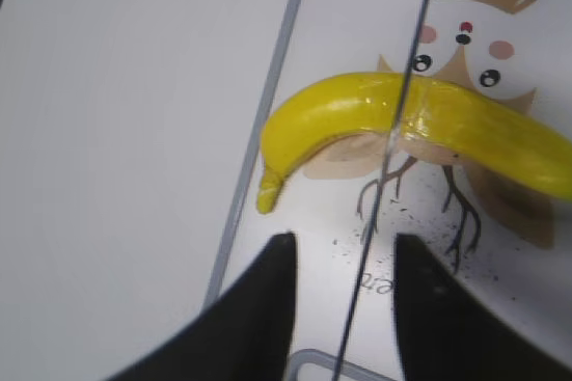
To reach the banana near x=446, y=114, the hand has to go right.
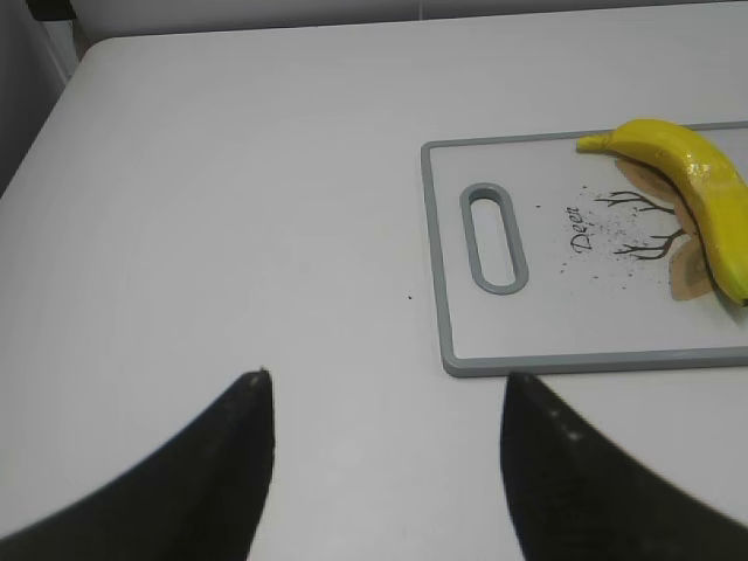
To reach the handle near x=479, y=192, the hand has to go right.
